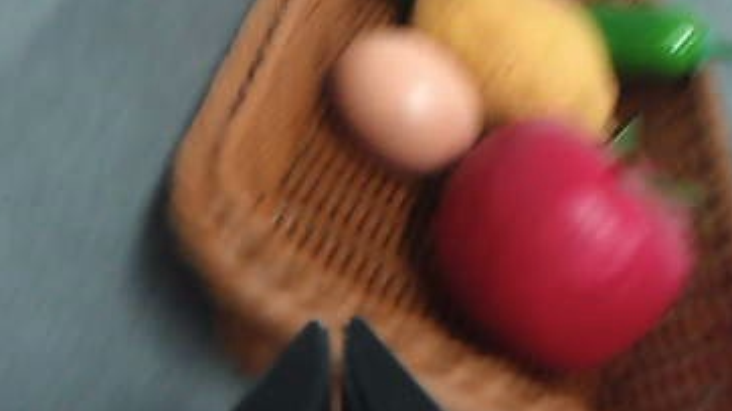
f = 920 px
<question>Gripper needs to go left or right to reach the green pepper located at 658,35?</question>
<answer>right</answer>
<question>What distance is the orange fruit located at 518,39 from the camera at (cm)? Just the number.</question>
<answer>35.0</answer>
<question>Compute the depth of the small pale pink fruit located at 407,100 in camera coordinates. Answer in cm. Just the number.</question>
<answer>31.9</answer>
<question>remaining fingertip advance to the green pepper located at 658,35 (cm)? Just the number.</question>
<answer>28.5</answer>
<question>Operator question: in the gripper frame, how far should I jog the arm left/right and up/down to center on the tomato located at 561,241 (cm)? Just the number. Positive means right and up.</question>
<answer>[6.2, -5.0]</answer>
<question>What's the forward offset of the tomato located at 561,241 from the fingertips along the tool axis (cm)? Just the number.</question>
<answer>12.5</answer>
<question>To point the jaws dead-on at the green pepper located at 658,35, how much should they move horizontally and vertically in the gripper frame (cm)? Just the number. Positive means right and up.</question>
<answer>[13.9, -3.2]</answer>
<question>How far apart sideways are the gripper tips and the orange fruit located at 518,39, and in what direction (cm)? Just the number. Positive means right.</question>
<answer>6.8</answer>
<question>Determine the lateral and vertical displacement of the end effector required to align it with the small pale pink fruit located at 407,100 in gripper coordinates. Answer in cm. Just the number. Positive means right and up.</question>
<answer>[2.4, -3.2]</answer>
